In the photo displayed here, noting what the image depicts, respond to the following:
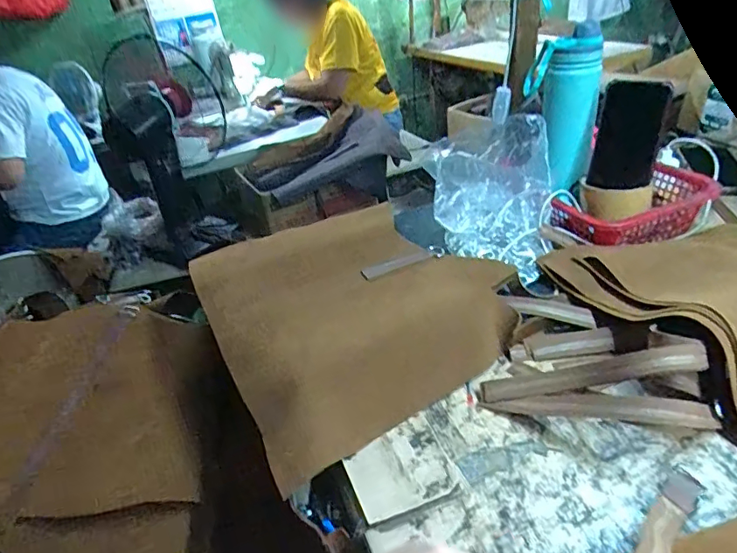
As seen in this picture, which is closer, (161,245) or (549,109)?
(549,109)

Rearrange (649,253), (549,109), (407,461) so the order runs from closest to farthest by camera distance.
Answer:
(407,461) < (649,253) < (549,109)

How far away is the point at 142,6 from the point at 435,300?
2.531 meters

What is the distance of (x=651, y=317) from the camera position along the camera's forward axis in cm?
48.5

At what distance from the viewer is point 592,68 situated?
0.703 metres

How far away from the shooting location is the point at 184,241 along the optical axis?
1552 mm

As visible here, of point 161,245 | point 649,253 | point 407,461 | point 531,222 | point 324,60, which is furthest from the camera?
point 324,60

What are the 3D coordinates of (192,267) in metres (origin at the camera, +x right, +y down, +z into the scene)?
(-0.255, -0.013, 0.731)

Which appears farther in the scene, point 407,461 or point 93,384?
point 93,384

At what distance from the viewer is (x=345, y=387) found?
482 millimetres

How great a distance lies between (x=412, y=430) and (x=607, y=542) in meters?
0.177

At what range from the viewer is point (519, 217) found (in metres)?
0.669

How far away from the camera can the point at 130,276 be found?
156.5cm

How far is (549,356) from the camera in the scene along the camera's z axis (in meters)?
0.534

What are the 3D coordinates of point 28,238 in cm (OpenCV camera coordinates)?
(-135.1, -15.1, 200.3)

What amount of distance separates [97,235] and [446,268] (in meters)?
1.749

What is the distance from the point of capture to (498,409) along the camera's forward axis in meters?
0.480

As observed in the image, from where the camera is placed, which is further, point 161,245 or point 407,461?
point 161,245

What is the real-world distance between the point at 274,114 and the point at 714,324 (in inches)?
76.51

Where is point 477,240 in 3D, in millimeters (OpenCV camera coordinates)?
(148, -49, 680)

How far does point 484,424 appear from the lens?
47.3 centimetres

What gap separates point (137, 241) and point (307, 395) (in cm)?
127.1

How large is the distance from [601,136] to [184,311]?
0.720 meters
